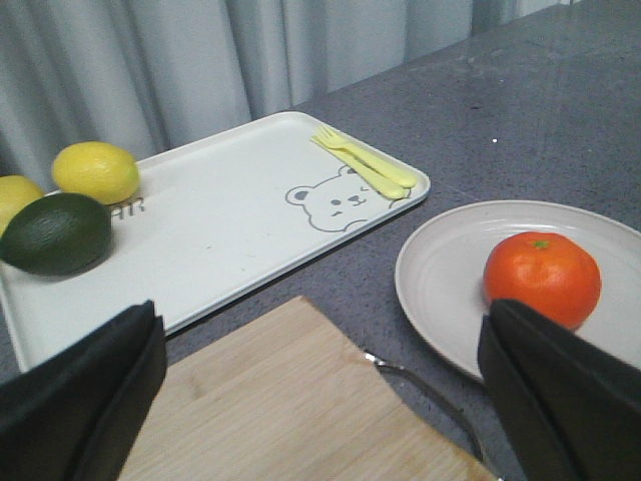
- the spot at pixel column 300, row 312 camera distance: 35 centimeters
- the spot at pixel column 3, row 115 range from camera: 50 centimeters
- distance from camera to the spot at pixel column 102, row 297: 39 centimeters
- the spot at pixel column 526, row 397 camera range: 10 centimeters
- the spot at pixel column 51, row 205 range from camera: 39 centimeters
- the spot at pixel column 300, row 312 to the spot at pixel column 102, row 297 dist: 17 centimeters
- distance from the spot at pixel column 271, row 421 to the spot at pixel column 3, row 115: 42 centimeters
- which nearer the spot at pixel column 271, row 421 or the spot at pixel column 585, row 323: the spot at pixel column 271, row 421
